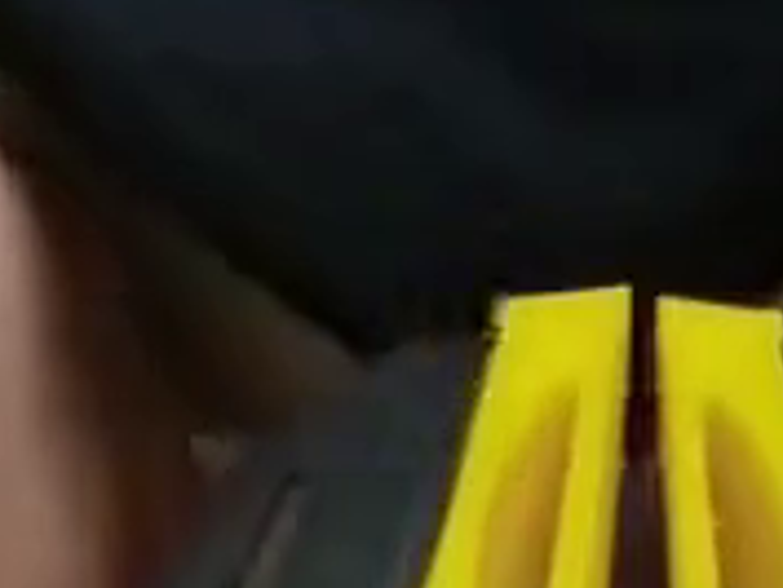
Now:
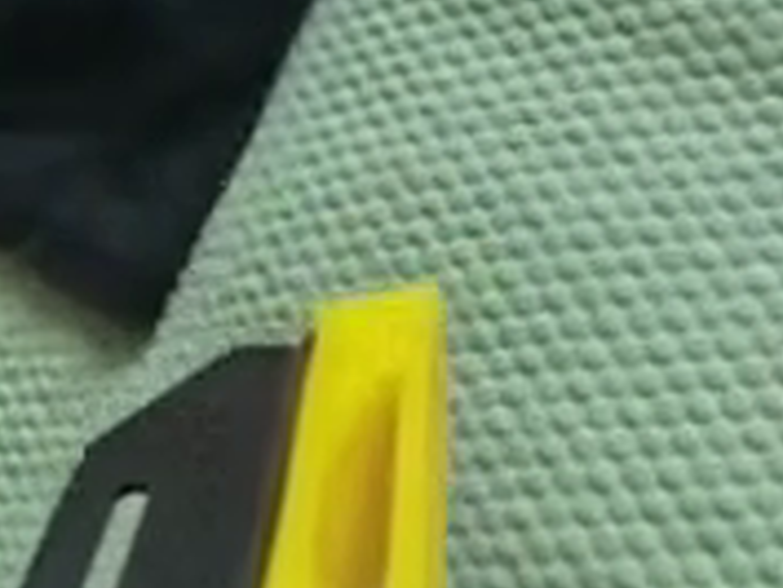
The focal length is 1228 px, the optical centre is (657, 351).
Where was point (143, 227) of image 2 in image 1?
out of view
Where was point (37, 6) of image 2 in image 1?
out of view
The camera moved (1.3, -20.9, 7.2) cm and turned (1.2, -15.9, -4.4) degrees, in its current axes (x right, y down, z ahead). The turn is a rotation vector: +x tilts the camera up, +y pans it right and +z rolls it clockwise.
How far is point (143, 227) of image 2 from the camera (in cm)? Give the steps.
In image 1: out of view, so can't triangulate
Depth by eye ≈ 28.0 cm
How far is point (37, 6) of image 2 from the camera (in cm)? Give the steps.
In image 1: out of view, so can't triangulate
Depth by eye ≈ 29.0 cm
